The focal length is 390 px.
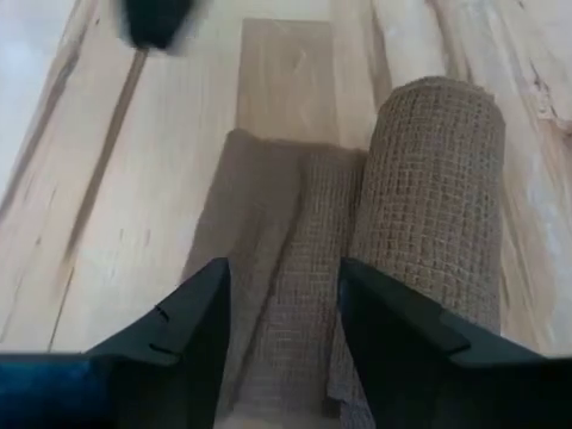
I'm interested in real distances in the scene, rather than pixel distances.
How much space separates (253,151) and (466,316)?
95mm

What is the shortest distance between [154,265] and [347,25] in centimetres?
14.8

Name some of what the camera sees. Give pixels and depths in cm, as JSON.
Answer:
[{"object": "brown woven roll", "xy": [433, 179], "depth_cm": 11.6}]

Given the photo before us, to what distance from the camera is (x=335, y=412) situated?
11.5cm

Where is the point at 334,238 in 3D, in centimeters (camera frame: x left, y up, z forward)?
(-1.7, -0.9, 13.9)

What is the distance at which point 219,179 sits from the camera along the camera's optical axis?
0.491 feet

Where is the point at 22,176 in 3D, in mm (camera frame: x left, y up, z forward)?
(104, 15, 143)

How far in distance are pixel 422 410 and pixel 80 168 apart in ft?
0.462

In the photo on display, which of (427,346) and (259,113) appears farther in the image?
(259,113)

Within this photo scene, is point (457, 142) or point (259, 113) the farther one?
point (259, 113)

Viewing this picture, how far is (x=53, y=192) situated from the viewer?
14.1cm

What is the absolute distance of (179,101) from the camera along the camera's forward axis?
16.5cm

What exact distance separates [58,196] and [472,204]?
14.2 centimetres

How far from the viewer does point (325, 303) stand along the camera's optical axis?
128mm

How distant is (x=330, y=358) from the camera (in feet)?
0.361

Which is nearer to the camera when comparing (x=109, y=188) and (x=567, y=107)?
(x=109, y=188)

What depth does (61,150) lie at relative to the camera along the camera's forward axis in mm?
149

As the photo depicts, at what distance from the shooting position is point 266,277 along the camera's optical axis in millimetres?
132
